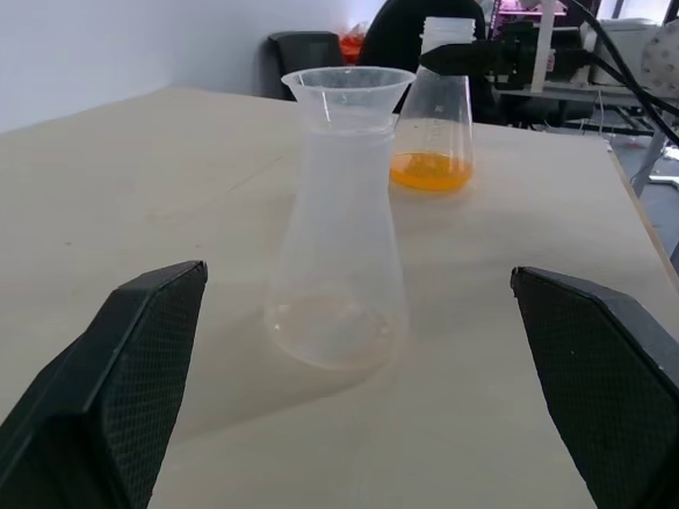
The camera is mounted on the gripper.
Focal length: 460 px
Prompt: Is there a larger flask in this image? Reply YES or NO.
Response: YES

